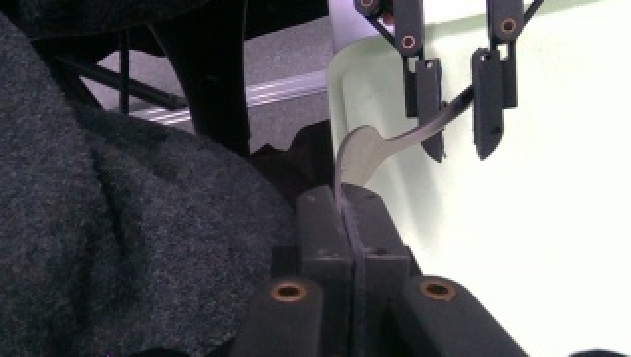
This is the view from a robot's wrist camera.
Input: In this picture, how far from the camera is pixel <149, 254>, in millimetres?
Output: Estimated at 203 mm.
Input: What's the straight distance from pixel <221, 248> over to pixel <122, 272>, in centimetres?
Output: Best guess: 4.8 cm.
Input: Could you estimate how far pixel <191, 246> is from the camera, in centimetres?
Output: About 20.7 cm.
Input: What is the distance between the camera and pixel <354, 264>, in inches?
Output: The depth is 3.2 in.
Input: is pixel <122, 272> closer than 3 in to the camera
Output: No.
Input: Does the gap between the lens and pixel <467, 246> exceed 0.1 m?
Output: Yes.
